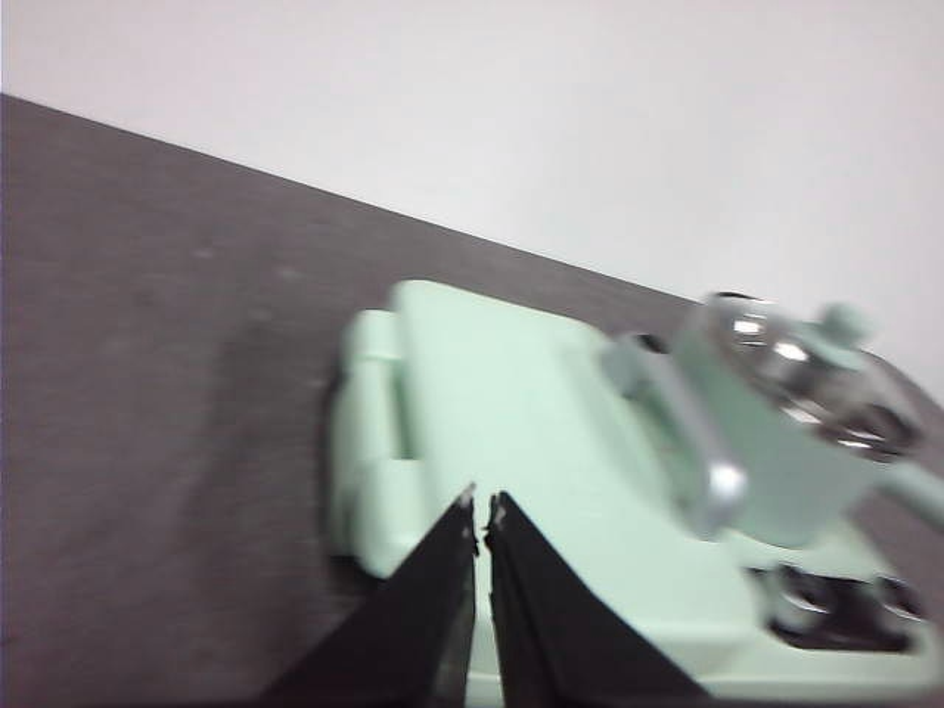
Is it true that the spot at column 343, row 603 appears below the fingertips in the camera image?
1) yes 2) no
1
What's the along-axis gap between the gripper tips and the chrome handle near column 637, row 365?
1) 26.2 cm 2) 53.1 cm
1
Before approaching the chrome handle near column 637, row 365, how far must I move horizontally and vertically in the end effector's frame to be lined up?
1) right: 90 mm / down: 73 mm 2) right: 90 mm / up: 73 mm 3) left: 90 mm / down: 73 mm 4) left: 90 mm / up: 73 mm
1
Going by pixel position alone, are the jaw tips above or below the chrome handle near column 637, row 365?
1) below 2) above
1
